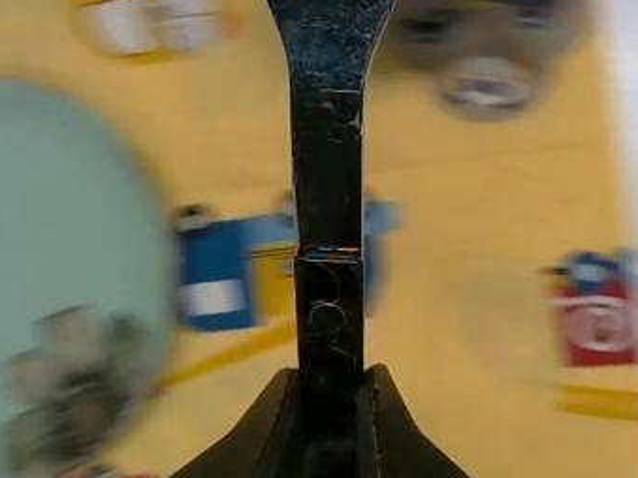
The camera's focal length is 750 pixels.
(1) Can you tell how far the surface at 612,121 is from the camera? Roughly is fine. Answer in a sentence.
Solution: The distance from the camera to the surface at 612,121 is 31 centimeters.
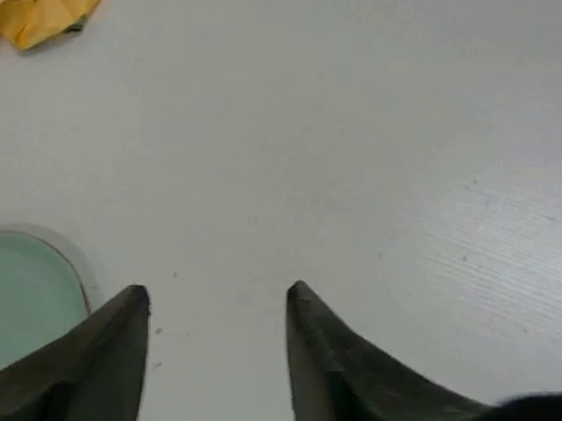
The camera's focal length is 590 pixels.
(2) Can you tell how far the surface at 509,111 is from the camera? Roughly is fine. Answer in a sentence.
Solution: The distance from the camera to the surface at 509,111 is 46 centimeters.
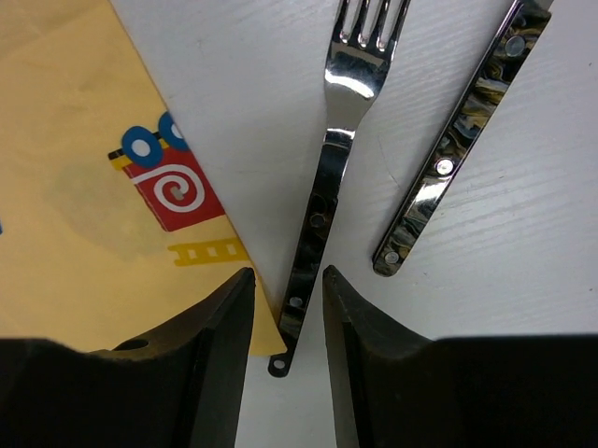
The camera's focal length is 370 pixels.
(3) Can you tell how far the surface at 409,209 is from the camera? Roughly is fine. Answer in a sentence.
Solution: The distance from the camera to the surface at 409,209 is 16 centimeters.
